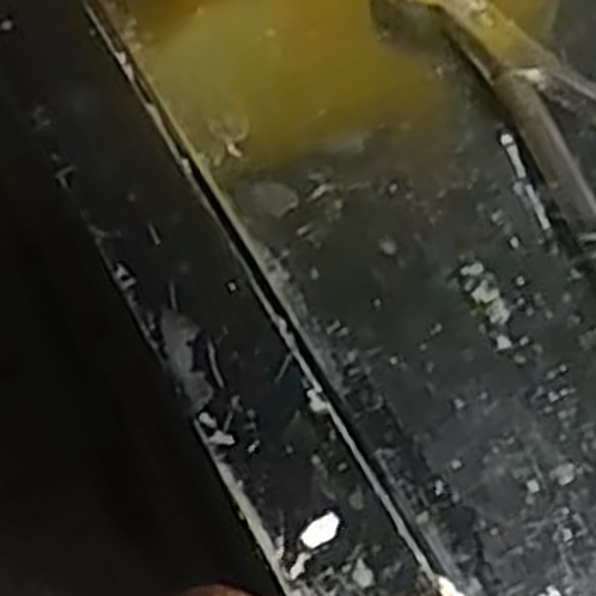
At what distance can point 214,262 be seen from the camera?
0.327 m

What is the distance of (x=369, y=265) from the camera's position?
325 millimetres

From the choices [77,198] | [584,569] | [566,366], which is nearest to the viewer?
[584,569]

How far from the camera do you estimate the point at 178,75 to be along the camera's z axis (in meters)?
0.366

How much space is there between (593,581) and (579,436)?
0.039 metres

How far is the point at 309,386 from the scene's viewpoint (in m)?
0.305

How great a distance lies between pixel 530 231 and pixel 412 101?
2.21 inches

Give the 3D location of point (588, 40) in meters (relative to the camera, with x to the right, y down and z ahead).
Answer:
(0.089, -0.079, 0.370)

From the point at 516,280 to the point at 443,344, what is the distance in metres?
0.029

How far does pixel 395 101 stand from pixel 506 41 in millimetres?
38

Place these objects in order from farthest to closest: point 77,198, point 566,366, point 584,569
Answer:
point 77,198, point 566,366, point 584,569

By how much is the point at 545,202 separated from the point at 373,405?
0.266 feet

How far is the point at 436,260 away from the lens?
0.325 meters

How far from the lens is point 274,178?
34.0cm

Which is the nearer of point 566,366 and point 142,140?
point 566,366

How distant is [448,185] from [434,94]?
0.034 metres

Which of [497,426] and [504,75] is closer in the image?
[497,426]

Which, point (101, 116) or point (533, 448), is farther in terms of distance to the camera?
point (101, 116)

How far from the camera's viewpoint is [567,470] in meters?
0.289

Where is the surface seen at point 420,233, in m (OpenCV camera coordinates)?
(0.034, -0.018, 0.329)

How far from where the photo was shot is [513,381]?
303mm

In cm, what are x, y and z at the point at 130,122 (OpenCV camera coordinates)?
(-4.8, -5.0, 34.9)

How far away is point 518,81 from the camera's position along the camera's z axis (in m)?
0.349
